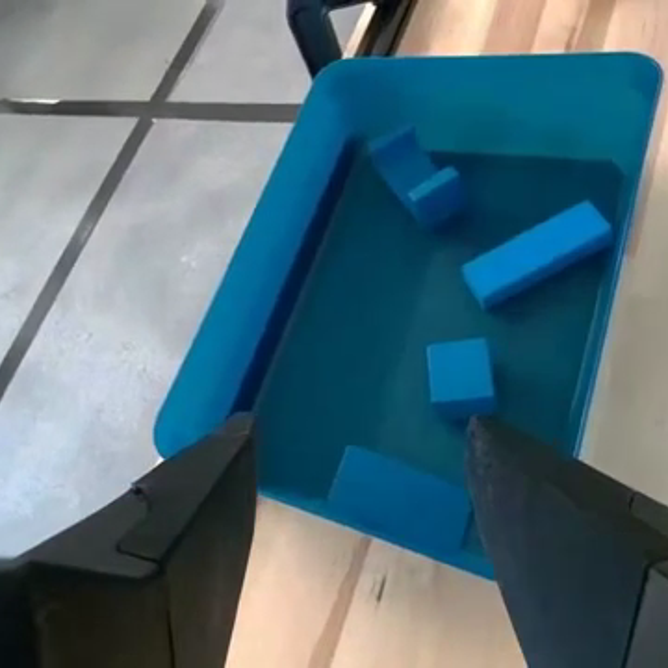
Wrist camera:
**Assuming x increases rightward, does the blue block near (x=572, y=234) have a larger x-coordinate than the image's centre pixel?**
yes

**If the hand sits mid-frame, which side of it, right or left, has less room to spare because of the blue block near (x=572, y=234)?**
right

